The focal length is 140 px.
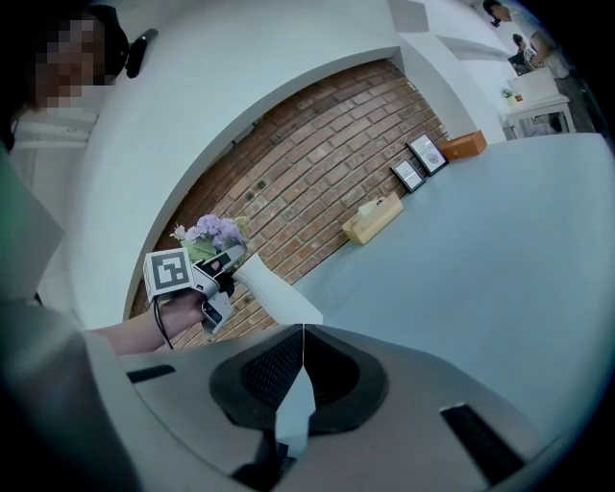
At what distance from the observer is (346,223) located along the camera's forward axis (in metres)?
0.61

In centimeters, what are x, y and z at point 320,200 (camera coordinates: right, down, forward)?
(6.7, -22.8, 61.3)

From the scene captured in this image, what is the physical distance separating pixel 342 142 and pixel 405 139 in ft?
1.12

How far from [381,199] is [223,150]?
72.5 cm

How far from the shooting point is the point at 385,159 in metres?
0.56

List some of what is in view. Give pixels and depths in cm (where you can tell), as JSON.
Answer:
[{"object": "wooden tissue box", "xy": [375, 220], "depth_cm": 50.4}, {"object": "orange box", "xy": [463, 145]}]

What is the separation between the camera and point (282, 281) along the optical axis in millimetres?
339

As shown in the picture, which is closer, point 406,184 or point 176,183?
point 176,183

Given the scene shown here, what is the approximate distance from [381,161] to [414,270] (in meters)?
0.56

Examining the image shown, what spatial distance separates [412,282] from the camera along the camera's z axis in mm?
257

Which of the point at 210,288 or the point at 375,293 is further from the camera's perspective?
the point at 375,293

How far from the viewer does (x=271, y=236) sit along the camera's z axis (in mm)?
650

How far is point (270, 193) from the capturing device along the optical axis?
60.0 centimetres

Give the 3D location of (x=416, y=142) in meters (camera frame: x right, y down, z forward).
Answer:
(0.554, -0.545, 0.514)

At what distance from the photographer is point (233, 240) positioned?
279mm

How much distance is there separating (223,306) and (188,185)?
1.996 feet

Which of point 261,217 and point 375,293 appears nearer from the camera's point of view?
point 375,293

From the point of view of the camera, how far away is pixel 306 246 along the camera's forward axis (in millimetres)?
665
